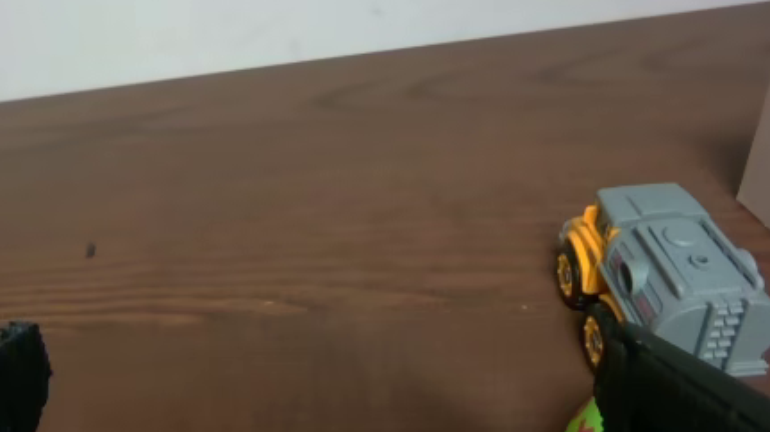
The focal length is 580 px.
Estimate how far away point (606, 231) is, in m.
0.260
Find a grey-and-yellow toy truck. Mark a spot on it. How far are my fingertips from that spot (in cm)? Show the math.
Where the fingertips would meet: pixel (306, 354), depth ≈ 9.5 cm
Grey-and-yellow toy truck: pixel (654, 272), depth ≈ 22.6 cm
Ahead = object depth − fingertip depth = 22.6 − 9.5 = 13.1 cm
Right of the fingertips ≈ 13.5 cm
Down from the fingertips ≈ 1.5 cm
Straight-line distance = √(ahead² + right² + down²) = √(13.1² + 13.5² + 1.5²) = 18.9 cm
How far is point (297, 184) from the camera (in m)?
0.426
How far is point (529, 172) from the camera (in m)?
0.395
